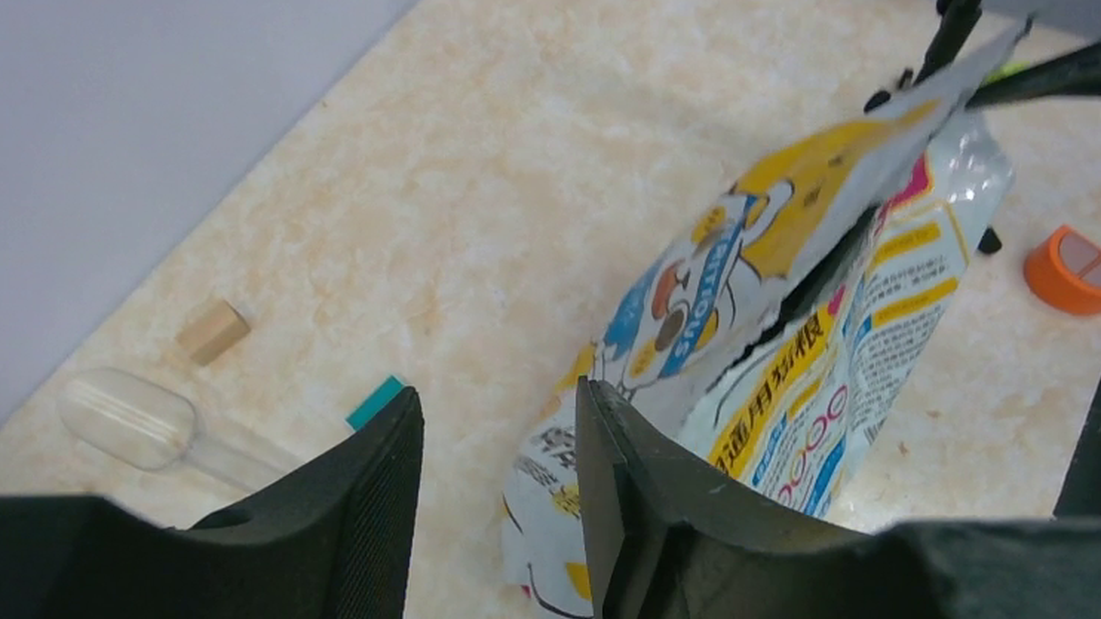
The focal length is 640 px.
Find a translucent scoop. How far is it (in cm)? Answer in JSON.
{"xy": [122, 413], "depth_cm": 47.1}
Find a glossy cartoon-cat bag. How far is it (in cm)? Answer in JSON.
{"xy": [764, 343], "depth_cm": 22.2}
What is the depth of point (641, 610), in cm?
7.9
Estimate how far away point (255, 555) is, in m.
0.043
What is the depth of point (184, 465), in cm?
50.5
